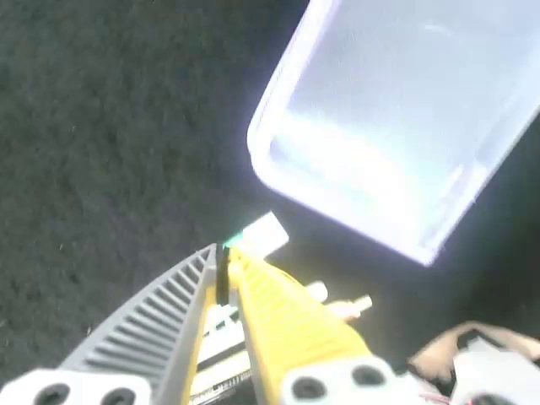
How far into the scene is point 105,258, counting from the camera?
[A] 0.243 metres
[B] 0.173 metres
A
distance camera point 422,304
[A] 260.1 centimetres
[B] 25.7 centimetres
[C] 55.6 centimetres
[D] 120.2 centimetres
B
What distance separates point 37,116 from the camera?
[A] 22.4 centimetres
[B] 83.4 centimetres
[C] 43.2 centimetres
A
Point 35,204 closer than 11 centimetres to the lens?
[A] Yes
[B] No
B
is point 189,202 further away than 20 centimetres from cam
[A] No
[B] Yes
B
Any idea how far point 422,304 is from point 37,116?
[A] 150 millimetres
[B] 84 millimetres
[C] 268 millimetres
C
